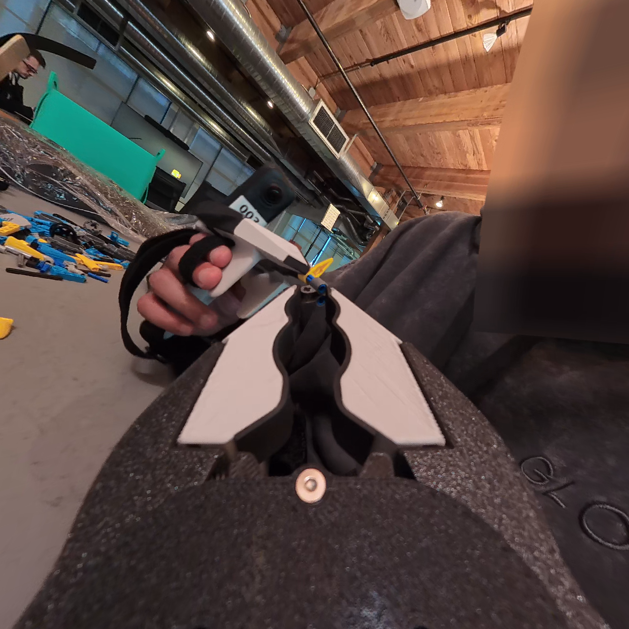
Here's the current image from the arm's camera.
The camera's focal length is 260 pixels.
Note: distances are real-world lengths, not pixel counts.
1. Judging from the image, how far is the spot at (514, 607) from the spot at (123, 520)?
6.6 centimetres
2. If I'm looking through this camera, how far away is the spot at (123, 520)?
5.0 centimetres
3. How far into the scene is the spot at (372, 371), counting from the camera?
8.2 centimetres
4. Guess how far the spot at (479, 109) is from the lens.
263.5 centimetres
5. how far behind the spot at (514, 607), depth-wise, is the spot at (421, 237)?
33.1 centimetres
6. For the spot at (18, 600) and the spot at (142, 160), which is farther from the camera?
The spot at (142, 160)
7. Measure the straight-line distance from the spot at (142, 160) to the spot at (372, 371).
155.6 centimetres
